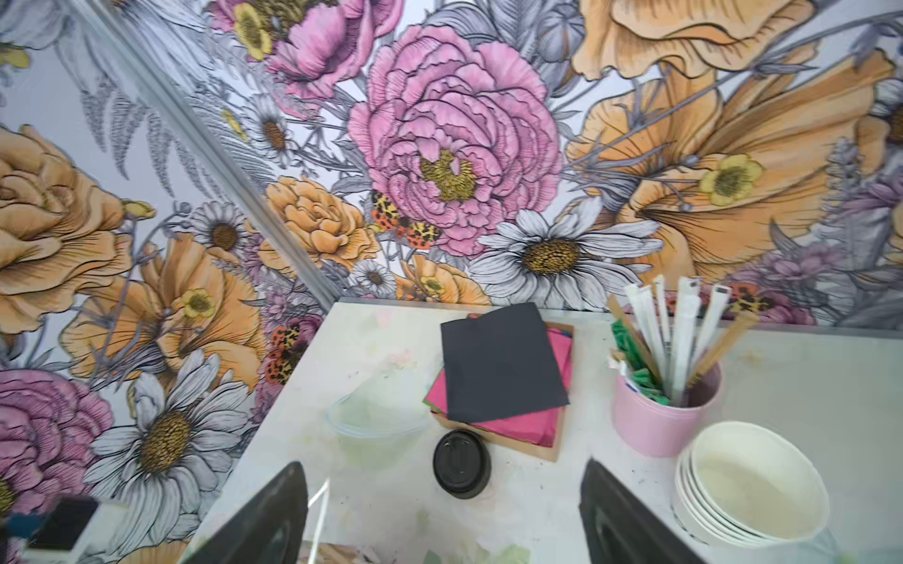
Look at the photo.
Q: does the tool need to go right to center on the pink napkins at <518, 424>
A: Yes.
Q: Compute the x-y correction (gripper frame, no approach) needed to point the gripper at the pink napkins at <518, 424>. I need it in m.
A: 0.115 m right and 0.301 m down.
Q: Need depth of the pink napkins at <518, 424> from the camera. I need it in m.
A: Approximately 0.493 m.
